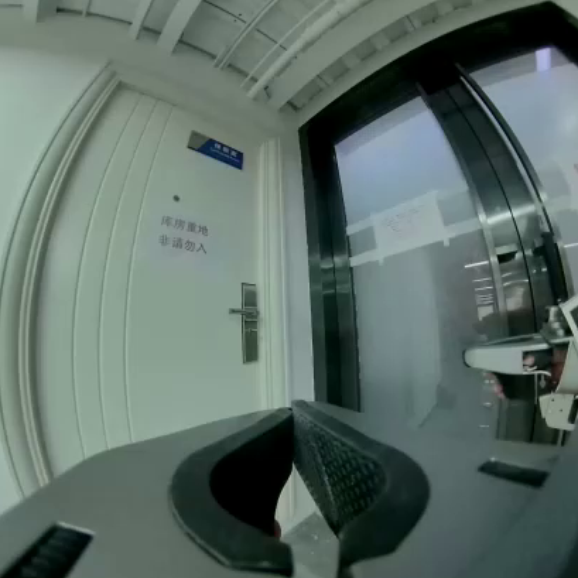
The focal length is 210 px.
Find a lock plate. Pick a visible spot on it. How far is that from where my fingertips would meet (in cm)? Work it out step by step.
Where the fingertips would meet: pixel (304, 401), depth ≈ 11.0 cm
Lock plate: pixel (248, 321), depth ≈ 88.1 cm
Ahead = object depth − fingertip depth = 88.1 − 11.0 = 77.1 cm
Right of the fingertips ≈ -18.2 cm
Down from the fingertips ≈ 2.3 cm
Straight-line distance = √(ahead² + right² + down²) = √(77.1² + (-18.2)² + 2.3²) = 79.3 cm
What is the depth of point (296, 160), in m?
1.276
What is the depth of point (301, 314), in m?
1.072
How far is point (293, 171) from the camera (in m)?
1.227
